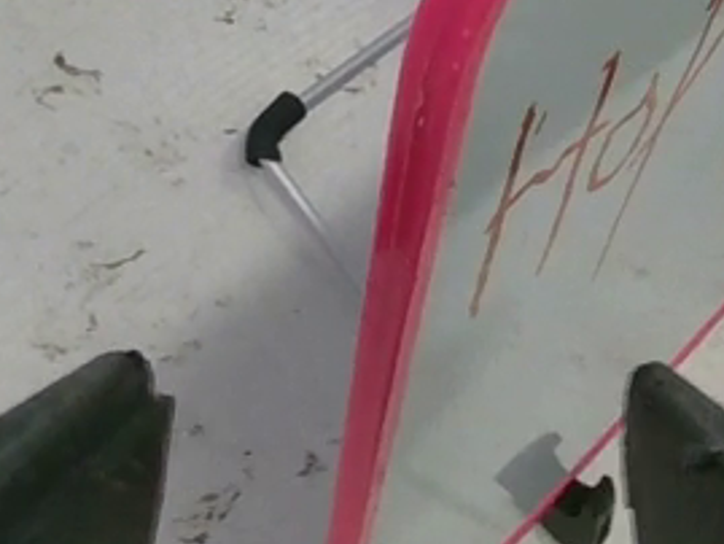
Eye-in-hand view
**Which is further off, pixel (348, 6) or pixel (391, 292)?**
Pixel (348, 6).

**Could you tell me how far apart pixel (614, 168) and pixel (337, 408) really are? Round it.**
About 20 cm.

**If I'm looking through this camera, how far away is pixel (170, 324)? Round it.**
About 34 cm.

